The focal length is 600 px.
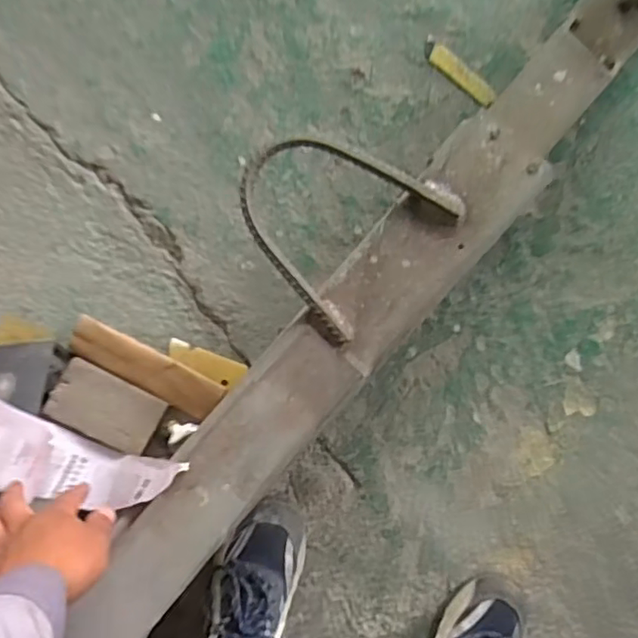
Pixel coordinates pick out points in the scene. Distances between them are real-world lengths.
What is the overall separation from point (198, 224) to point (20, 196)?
0.732ft

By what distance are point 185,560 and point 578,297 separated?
532mm

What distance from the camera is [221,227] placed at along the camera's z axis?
2.370ft

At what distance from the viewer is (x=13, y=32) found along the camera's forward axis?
703mm

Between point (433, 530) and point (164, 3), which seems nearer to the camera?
point (164, 3)

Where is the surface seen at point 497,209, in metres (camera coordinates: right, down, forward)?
(0.180, -0.111, 0.604)

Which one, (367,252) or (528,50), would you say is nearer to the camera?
(367,252)

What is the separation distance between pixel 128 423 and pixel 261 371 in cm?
20.5

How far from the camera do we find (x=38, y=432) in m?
0.690

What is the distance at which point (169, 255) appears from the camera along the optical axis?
0.728 m

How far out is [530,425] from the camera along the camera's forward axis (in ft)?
2.443

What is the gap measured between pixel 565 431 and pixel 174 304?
19.97 inches

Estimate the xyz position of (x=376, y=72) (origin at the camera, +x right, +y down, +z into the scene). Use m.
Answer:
(0.066, -0.285, 0.696)

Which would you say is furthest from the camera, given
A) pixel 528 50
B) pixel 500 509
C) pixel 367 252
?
pixel 500 509

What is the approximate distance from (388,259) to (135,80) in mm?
376

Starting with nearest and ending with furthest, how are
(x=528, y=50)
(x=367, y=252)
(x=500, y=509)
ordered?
(x=367, y=252)
(x=528, y=50)
(x=500, y=509)

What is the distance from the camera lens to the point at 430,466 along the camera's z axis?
2.482 feet

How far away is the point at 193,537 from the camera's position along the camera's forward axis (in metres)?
0.593

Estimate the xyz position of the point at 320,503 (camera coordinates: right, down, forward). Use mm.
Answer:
(1, 234, 762)

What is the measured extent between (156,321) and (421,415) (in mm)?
347

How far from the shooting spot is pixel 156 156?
718mm

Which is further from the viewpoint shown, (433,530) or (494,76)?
(433,530)

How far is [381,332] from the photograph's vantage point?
0.622 m
